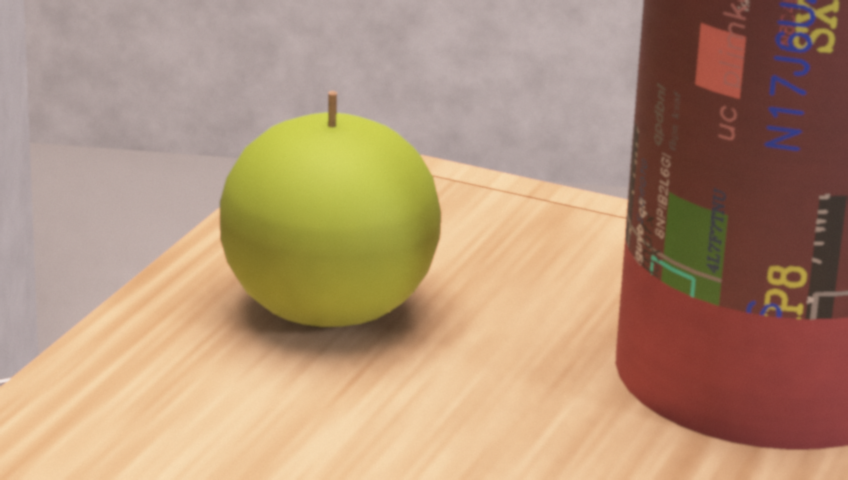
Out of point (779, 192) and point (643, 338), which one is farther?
point (643, 338)

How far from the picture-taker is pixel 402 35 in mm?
3627

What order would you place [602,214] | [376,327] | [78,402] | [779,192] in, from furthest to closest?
[602,214]
[376,327]
[78,402]
[779,192]

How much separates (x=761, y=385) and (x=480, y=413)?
0.077 metres

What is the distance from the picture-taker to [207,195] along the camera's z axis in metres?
3.624

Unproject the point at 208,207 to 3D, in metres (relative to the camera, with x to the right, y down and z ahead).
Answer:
(-0.314, -0.047, 3.588)

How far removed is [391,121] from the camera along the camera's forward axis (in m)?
3.691

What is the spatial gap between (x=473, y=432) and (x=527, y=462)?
0.020 m

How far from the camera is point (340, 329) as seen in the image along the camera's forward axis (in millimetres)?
713

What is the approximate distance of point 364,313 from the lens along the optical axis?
2.284ft

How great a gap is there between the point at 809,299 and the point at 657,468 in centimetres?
6.0

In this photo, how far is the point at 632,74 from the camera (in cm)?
361.7

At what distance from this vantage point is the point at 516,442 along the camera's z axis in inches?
26.00

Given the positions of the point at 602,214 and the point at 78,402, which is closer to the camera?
the point at 78,402

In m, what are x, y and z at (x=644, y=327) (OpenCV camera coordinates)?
(0.060, 0.024, 0.672)

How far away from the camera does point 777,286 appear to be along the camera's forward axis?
64.0 cm

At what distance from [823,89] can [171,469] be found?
194 mm

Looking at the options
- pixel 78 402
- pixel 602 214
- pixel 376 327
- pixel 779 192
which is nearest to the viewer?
pixel 779 192

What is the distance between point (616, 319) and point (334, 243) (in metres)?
0.096

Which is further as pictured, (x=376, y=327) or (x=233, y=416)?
(x=376, y=327)

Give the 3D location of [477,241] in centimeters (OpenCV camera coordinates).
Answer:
(1.7, 0.0, 76.7)

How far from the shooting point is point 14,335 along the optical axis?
9.079 ft

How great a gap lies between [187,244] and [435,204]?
0.313ft
